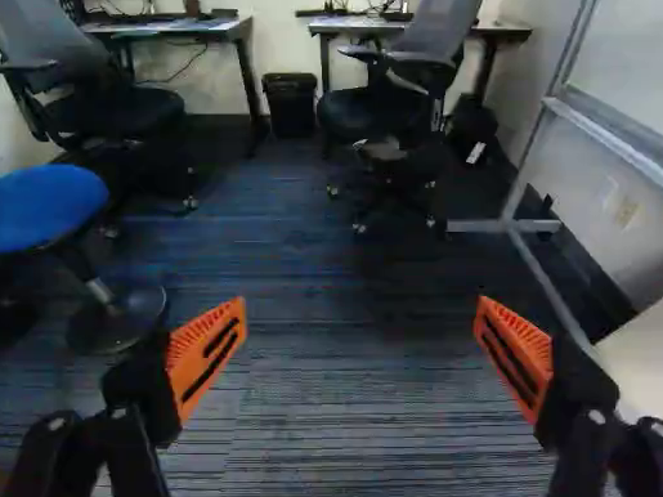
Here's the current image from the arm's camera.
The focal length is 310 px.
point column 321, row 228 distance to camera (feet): 5
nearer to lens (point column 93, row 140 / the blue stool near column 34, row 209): blue stool near column 34, row 209
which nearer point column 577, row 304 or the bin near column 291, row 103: point column 577, row 304
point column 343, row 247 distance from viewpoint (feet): 5
